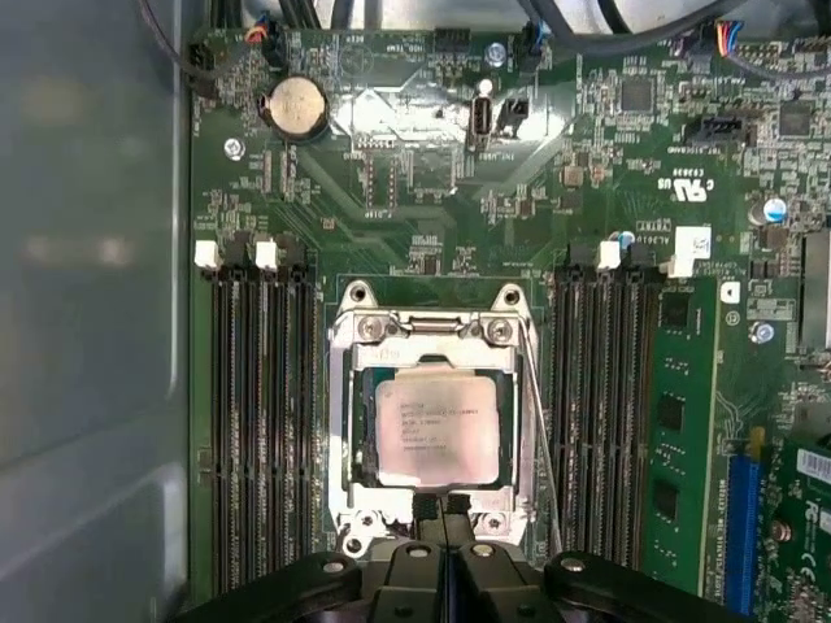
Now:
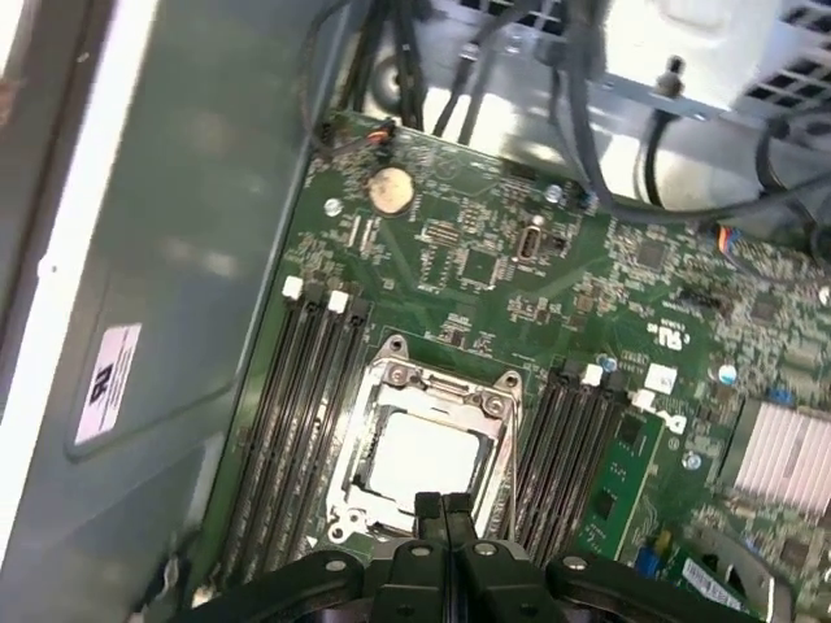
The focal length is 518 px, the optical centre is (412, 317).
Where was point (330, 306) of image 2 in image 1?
[259, 264]
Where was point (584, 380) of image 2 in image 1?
[601, 265]
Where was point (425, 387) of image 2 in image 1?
[407, 333]
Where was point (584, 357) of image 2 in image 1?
[592, 242]
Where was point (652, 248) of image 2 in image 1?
[635, 87]
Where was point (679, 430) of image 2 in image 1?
[734, 299]
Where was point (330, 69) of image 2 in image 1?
out of view
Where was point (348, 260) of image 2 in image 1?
[271, 208]
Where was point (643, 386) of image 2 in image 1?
[674, 256]
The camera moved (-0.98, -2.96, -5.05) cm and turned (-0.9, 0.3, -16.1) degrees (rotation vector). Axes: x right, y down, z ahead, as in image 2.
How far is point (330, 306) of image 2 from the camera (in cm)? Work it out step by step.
Same point in image 1: (259, 264)
Lens distortion: small
Corrected for the turn = (259, 264) rotated by (0.9, -0.3, 16.1) degrees = (278, 215)
Shift in y = 215 - 306 = -91 px
Pixels from centre = 215 - 317 = -102 px
Depth = (focal length * move down - pixels from centre * move ahead) / shift = (518 * (-2.96) - (-102) * (-5.05)) / (-91) = (-1533.28 - 515.1) / (-91) = -2048.38 / (-91) = 22.5 cm
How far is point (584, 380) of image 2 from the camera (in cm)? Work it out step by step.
Same point in image 1: (601, 265)
Lens distortion: small
Corrected for the turn = (601, 265) rotated by (0.9, -0.3, 16.1) degrees = (606, 311)
Shift in y = 311 - 380 = -69 px
Pixels from centre = 311 - 317 = -6 px
Depth = (focal length * move down - pixels from centre * move ahead) / shift = (518 * (-2.96) - (-6) * (-5.05)) / (-69) = (-1533.28 - 30.3) / (-69) = -1563.58 / (-69) = 22.7 cm
